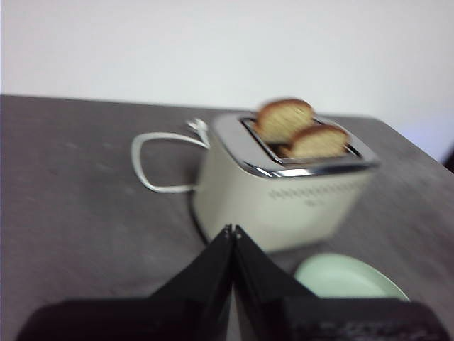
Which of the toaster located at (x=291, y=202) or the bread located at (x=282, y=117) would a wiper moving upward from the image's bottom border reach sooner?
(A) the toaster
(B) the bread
A
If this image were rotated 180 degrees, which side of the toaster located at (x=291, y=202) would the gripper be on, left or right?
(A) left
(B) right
B
